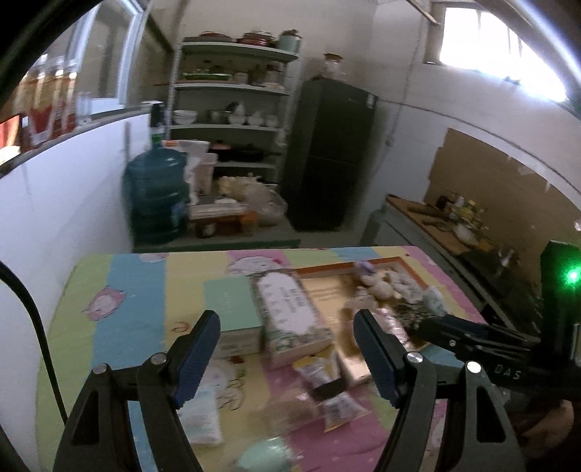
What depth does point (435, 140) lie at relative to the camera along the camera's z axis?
128.3cm

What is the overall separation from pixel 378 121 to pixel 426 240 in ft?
4.794

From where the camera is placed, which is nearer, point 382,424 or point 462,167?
point 382,424

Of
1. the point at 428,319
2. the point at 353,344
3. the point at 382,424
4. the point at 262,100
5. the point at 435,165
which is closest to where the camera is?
the point at 428,319

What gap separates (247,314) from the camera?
259 mm

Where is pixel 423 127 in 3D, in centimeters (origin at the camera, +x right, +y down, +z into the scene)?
(109.6, -102.8, 134.7)

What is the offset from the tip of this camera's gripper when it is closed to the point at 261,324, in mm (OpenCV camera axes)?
(-31, 47, 121)

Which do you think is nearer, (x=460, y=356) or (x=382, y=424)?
(x=460, y=356)

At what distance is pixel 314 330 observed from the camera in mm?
268

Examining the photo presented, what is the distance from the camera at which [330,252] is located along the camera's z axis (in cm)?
52.4

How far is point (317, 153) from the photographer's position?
5.701 feet

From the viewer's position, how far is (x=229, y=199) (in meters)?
1.123

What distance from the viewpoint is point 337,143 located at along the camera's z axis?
171.8cm

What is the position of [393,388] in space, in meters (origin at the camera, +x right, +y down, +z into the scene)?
(0.039, 0.050, 0.066)

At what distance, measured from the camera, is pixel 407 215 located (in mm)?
1083

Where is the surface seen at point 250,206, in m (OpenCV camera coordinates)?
(-0.184, -0.231, 1.058)

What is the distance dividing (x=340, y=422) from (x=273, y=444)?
8.3 cm

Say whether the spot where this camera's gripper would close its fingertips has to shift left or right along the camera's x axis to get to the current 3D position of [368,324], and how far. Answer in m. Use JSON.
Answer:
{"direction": "right", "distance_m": 0.039}

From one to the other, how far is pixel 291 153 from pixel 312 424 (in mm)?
2148

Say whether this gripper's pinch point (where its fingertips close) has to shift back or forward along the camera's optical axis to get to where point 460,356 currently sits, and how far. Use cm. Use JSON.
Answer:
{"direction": "back", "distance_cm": 1.9}

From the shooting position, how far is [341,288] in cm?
42.1

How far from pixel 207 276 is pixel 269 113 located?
6.415ft

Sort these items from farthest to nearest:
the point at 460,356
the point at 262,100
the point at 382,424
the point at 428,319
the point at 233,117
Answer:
the point at 262,100, the point at 233,117, the point at 382,424, the point at 428,319, the point at 460,356

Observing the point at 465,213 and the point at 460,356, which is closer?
the point at 460,356

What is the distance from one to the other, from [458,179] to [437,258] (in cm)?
73.4

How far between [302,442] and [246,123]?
195.5 cm

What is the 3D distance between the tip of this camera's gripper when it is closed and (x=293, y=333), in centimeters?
14.3
